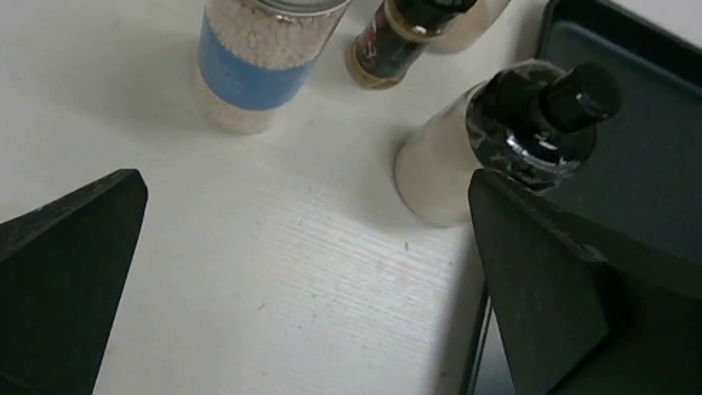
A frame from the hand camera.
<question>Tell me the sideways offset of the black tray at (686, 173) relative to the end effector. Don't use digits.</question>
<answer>right eleven inches</answer>
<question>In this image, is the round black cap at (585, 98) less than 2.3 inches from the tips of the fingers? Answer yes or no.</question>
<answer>no</answer>
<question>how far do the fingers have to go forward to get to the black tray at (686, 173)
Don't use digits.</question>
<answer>six inches</answer>
